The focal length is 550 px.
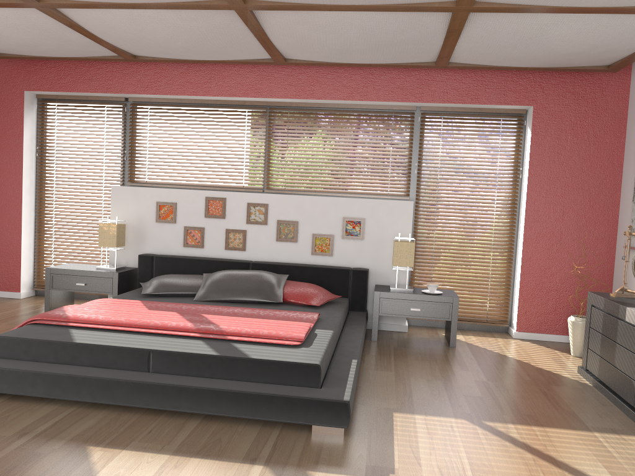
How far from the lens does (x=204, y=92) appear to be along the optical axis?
5.27 m

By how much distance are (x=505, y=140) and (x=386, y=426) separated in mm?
3251

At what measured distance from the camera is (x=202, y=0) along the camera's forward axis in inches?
137

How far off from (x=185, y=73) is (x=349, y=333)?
9.82 feet

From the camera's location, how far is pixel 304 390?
9.13 feet

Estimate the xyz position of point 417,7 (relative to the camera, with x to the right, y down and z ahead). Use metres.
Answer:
(0.61, -1.41, 3.35)

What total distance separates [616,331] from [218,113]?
394 centimetres

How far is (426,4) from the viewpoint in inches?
131

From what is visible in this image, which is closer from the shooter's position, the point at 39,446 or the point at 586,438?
the point at 39,446

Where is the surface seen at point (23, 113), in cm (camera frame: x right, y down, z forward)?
(-294, -125, 551)

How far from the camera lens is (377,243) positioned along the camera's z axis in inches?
199

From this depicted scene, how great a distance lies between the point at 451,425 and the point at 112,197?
3.89 metres

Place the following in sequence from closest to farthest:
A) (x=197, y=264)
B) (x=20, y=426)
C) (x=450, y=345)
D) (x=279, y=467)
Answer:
(x=279, y=467) → (x=20, y=426) → (x=450, y=345) → (x=197, y=264)

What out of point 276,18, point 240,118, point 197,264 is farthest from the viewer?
point 240,118

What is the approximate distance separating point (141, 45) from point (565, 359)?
13.9 ft

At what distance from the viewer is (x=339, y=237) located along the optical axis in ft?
16.7

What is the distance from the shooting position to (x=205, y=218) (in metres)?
5.24

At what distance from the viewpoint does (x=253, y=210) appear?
5170 mm

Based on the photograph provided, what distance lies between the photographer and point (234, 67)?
5220mm

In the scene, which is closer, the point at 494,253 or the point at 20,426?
the point at 20,426

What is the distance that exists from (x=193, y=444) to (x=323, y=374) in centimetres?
76

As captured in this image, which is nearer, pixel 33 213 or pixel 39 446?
pixel 39 446

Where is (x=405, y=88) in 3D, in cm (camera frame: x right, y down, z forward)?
(80, -137, 503)
